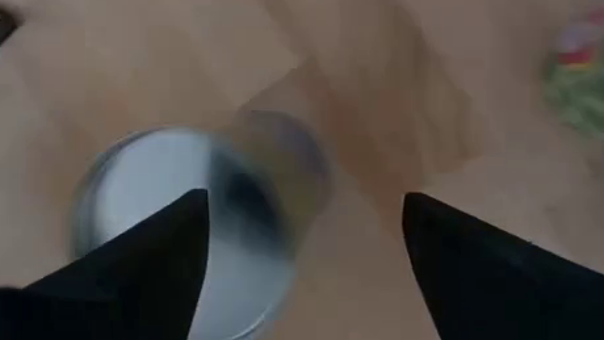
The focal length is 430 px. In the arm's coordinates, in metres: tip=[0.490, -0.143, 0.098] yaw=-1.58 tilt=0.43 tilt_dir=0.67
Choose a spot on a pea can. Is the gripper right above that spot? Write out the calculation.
Pea can: at (246, 271)
Where the gripper would land: (354, 177)
Gap right in the picture ≈ -0.019 m
Gap up in the picture ≈ -0.017 m
Picture right, in the arm's axes = (cos(yaw), sin(yaw)) = (cos(-1.58), sin(-1.58)) = (-0.009, -1.000)
Picture up, in the arm's axes = (-sin(yaw), cos(yaw)) = (1.000, -0.009)
Move = gap right × picture right + gap up × picture up = -0.019 × (-0.009, -1.000) + (-0.017) × (1.000, -0.009) = (-0.017, 0.019) m
New position = tip + move = (0.490, -0.143) + (-0.017, 0.019) = (0.473, -0.124) m
Distance to move = √((-0.017)² + 0.019²) = 0.025 m
Lined up (within 0.02 m)? 0.025 ≥ 0.02, so no
